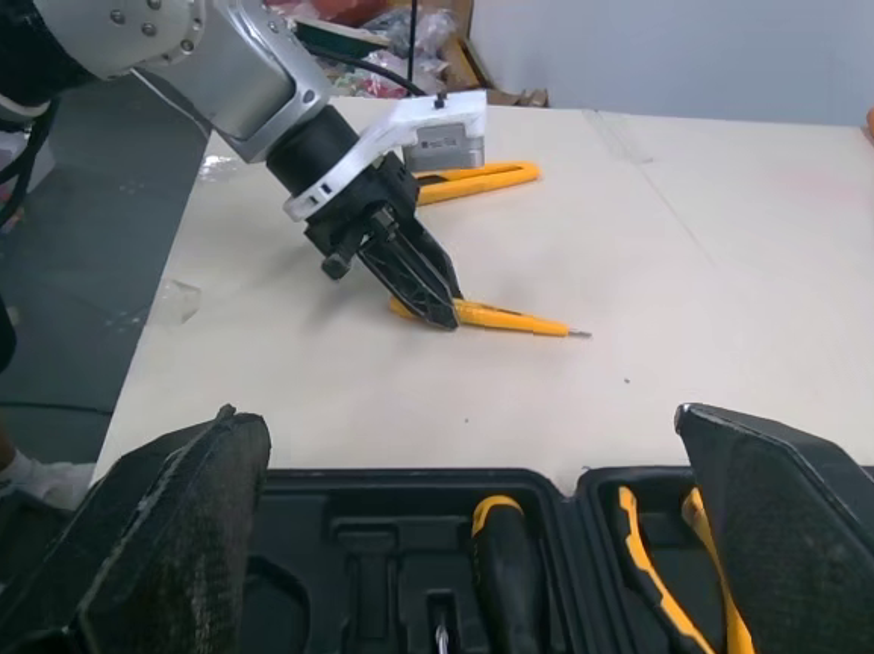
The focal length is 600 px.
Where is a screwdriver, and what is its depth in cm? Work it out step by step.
Pixel: (508, 568)
Endpoints: (486, 615), (542, 606)
Size in pixels = √((542 - 486)² + (615 - 606)²) = 57 px
Physical size ≈ 2.1 cm
Depth = focal length × physical size / size in pixels = 600 × 2.1 / 57 = 22.1 cm
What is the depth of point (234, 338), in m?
0.34
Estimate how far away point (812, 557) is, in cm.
6.6
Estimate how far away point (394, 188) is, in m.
0.32
